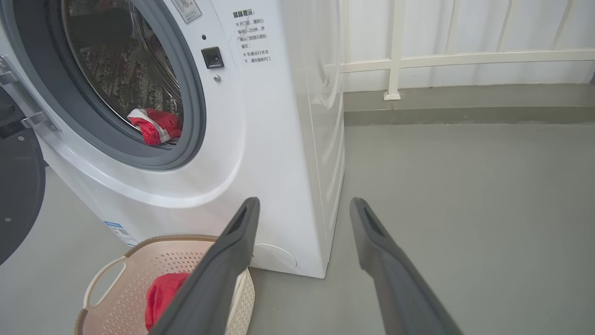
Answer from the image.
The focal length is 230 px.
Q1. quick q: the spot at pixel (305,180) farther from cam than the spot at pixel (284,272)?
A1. no

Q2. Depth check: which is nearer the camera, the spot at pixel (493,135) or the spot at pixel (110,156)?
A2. the spot at pixel (110,156)

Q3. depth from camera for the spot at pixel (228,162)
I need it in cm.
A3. ~35.2 cm

